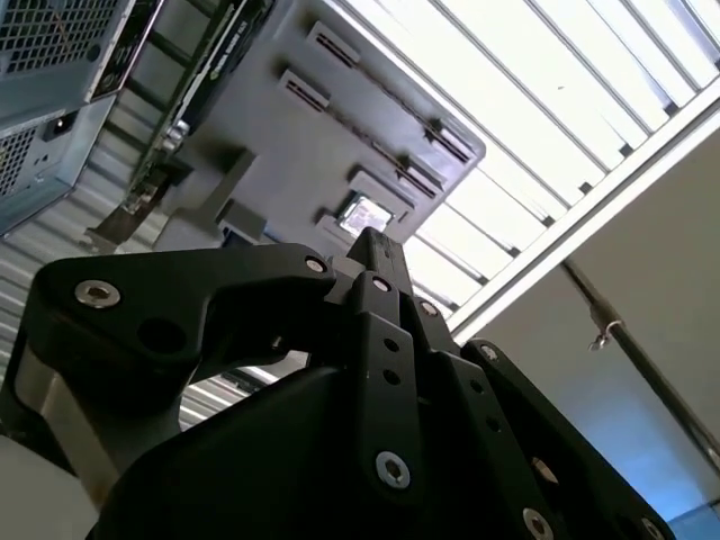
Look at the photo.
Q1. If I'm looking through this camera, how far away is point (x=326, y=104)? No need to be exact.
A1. about 31 centimetres

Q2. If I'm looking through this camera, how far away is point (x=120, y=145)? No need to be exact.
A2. about 35 centimetres

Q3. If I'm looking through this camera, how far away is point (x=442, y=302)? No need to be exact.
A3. about 43 centimetres

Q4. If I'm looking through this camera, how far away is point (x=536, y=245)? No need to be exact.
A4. about 40 centimetres

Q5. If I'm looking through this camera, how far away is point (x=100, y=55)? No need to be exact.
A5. about 26 centimetres

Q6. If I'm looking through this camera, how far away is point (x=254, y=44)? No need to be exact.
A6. about 31 centimetres

